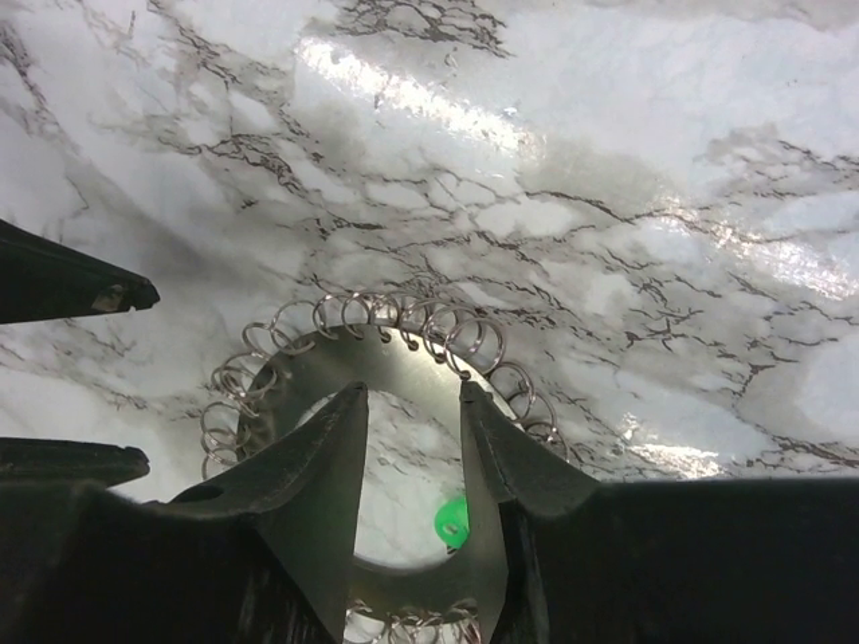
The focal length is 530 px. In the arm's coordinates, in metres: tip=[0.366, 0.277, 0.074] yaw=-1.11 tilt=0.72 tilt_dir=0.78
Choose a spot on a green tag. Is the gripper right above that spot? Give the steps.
Green tag: pixel (451, 519)
Going straight down, the gripper lands at: (456, 348)
Offset right in the image ≈ -0.002 m
Offset up in the image ≈ -0.074 m
Image right, in the arm's axes = (cos(yaw), sin(yaw)) = (cos(-1.11), sin(-1.11)) = (0.445, -0.896)
Image up, in the arm's axes = (-sin(yaw), cos(yaw)) = (0.896, 0.445)
Move = offset right · image right + offset up · image up = -0.002 · (0.445, -0.896) + (-0.074) · (0.896, 0.445) = (-0.067, -0.031) m
Target = tip + move = (0.366, 0.277) + (-0.067, -0.031) = (0.299, 0.246) m
Length of the move = √((-0.067)² + (-0.031)²) = 0.074 m
Lined up (within 0.02 m)? 0.074 ≥ 0.02, so no
